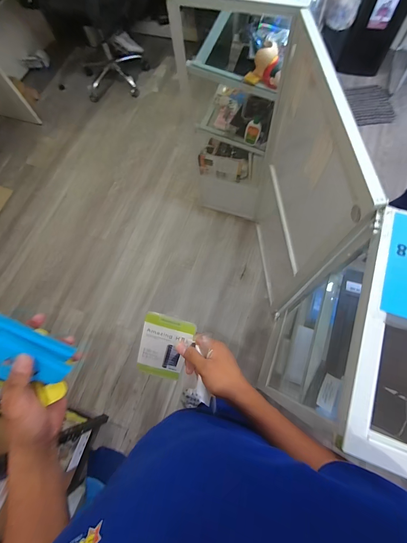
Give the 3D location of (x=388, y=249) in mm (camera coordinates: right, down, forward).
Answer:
(314, -37, 442)

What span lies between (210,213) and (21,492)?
1.529 metres

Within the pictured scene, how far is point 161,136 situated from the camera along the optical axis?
1887 millimetres

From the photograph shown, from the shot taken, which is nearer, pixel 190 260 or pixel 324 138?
pixel 324 138

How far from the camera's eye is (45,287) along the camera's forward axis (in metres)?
1.543

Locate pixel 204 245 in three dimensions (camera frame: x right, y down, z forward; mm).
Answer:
(9, -161, 1622)

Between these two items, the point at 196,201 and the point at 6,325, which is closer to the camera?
the point at 6,325

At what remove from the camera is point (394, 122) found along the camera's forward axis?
5.686 feet

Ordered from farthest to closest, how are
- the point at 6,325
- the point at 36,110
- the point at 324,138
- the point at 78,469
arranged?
the point at 36,110 > the point at 78,469 > the point at 324,138 > the point at 6,325

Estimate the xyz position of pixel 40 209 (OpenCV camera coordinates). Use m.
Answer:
(-1.111, -0.424, 1.772)

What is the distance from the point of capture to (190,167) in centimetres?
178.4

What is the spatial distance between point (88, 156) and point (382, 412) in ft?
7.213

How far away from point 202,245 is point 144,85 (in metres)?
1.473

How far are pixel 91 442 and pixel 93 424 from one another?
0.421 ft

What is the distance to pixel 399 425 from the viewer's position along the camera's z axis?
20.98 inches

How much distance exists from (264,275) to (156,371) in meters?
1.075

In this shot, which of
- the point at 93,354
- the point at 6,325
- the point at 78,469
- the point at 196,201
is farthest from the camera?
the point at 196,201

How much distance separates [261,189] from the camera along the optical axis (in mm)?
1316

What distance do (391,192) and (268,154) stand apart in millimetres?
976

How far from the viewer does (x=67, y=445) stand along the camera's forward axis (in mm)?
1043

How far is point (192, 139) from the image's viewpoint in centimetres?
182.2

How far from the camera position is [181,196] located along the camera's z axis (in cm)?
173.3
